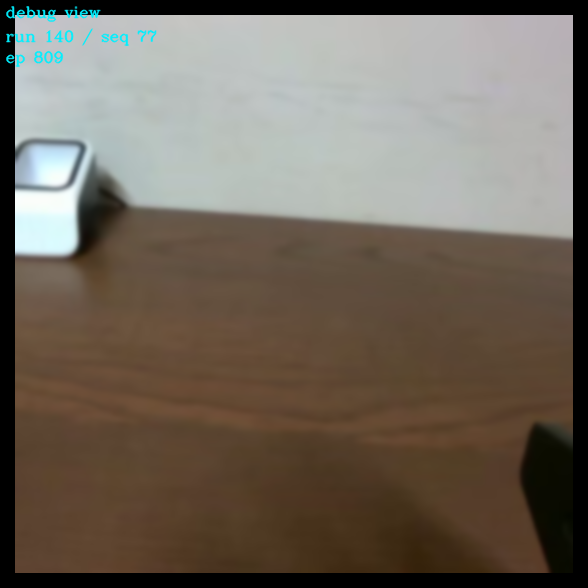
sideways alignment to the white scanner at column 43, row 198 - left 0.20 m
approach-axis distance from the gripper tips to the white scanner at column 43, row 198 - 0.39 m
